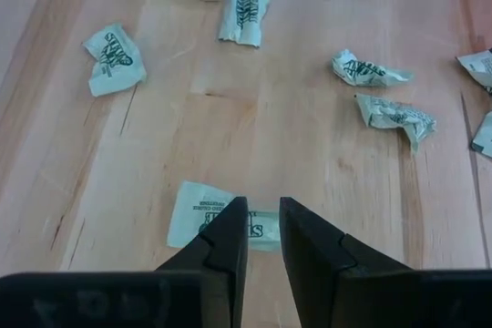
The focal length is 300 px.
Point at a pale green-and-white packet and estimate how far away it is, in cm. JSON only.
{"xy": [362, 73], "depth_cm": 18.7}
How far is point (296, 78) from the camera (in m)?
0.193
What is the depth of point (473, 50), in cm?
20.3
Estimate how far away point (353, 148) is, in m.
0.176
